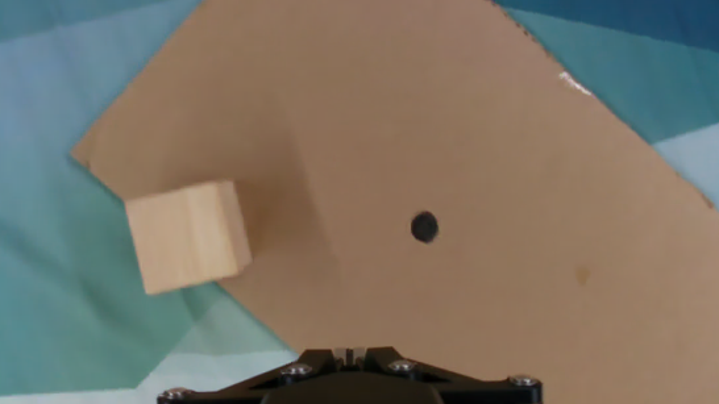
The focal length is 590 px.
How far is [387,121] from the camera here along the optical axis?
0.429 meters

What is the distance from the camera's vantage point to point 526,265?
1.433 ft

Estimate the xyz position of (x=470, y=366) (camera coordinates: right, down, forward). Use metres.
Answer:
(0.082, 0.121, 0.439)

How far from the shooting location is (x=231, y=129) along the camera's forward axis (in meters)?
0.425

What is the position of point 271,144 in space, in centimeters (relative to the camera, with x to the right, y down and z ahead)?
(-6.3, -4.2, 42.6)

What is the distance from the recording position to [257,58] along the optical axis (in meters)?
0.424

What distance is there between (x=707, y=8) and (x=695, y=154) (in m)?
0.107

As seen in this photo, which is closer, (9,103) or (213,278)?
(213,278)

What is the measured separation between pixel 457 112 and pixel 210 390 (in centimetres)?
27.3

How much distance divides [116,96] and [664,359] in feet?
1.458

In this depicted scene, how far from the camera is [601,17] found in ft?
1.432

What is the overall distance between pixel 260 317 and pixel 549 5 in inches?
12.17

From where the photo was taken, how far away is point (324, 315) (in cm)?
43.4

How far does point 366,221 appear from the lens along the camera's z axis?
0.431m

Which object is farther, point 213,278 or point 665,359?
point 665,359

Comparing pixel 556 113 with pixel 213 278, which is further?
pixel 556 113

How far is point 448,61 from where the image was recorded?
43.0cm

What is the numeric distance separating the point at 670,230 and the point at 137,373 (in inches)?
15.97

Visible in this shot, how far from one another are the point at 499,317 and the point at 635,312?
3.96 inches

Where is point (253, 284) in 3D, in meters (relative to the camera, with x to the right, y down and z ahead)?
(-0.077, 0.060, 0.431)

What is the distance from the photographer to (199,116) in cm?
42.4
